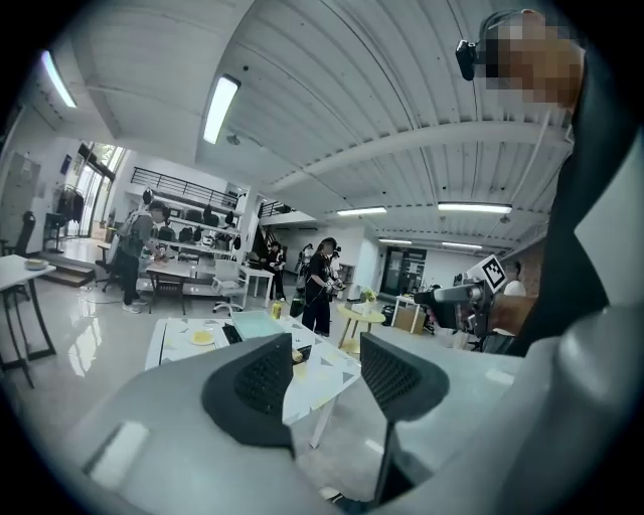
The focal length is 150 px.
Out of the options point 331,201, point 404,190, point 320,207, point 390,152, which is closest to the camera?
point 390,152

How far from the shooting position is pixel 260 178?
3.27m

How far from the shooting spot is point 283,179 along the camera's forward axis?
10.240 feet

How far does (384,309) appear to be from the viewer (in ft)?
11.99

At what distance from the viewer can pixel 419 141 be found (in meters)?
1.28

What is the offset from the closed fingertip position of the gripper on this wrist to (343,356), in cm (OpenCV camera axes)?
(8.1, 41.2, 55.1)

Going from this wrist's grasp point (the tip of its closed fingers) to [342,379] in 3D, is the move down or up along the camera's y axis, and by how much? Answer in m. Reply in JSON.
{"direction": "down", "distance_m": 0.411}

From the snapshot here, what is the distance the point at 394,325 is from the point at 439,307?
3.73m

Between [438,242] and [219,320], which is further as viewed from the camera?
[438,242]

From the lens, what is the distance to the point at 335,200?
3.88 metres

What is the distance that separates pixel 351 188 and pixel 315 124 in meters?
1.71

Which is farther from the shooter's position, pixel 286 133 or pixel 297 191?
pixel 297 191

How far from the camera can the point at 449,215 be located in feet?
9.68

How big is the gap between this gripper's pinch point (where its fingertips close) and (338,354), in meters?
0.69

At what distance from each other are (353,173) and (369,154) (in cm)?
82.9

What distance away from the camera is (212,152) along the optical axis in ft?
7.28

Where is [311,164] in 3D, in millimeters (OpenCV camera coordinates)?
(-248, -1723, 2456)

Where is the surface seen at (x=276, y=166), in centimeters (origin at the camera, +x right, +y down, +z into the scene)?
(-98.2, -188.7, 269.0)

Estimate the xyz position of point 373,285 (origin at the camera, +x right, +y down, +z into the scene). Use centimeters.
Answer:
(180.1, 92.3, 546.1)

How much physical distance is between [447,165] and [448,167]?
4.5 centimetres

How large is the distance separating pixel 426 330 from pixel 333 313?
2.46m

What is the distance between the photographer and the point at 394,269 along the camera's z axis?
521.7cm

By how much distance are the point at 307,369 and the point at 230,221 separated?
2.94 meters

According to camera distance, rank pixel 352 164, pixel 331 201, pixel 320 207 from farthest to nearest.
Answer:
pixel 320 207
pixel 331 201
pixel 352 164

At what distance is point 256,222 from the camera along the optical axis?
5327mm

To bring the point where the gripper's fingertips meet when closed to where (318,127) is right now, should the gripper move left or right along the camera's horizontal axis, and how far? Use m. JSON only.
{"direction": "left", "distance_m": 0.096}

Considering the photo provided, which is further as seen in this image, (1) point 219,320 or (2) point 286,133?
(2) point 286,133
